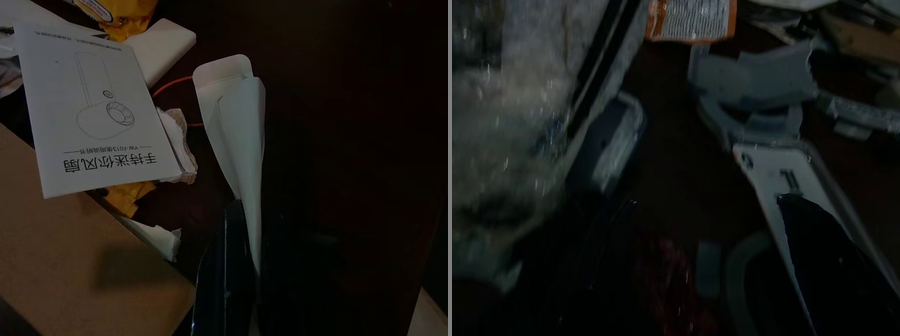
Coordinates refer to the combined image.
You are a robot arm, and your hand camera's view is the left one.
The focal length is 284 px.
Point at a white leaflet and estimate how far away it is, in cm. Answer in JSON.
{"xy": [98, 112], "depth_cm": 12.4}
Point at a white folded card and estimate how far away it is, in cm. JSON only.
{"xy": [238, 153], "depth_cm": 9.7}
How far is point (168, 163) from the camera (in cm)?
12.6
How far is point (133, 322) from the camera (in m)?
0.096
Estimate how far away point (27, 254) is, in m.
0.100
